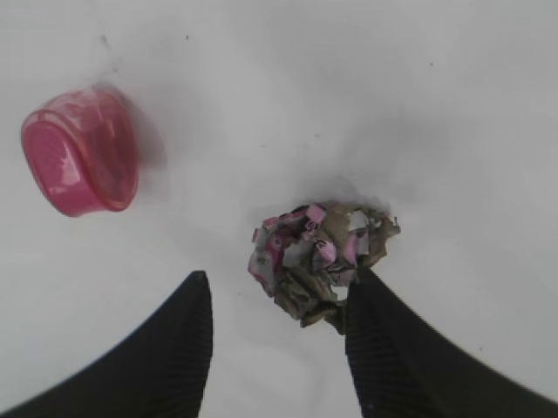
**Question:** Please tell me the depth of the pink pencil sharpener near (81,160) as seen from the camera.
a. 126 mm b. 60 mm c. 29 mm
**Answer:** a

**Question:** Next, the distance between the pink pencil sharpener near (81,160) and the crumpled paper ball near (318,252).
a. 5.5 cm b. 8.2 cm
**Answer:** b

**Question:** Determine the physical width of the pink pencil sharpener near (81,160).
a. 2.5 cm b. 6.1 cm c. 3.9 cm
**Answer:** c

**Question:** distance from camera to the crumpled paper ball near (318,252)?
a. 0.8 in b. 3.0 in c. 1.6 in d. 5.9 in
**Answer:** d

